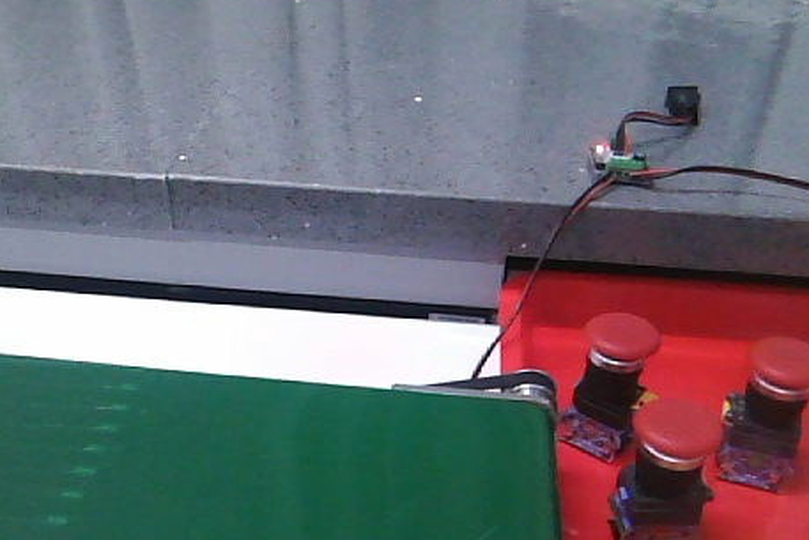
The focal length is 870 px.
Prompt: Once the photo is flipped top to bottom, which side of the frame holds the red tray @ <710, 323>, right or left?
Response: right

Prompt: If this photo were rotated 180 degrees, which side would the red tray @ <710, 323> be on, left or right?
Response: left

